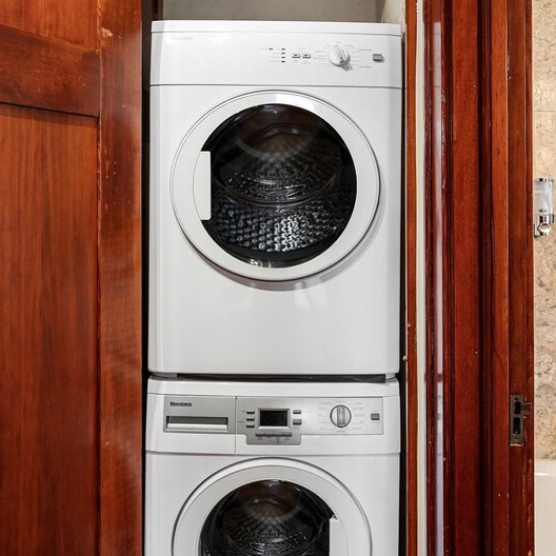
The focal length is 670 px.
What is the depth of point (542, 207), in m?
2.006
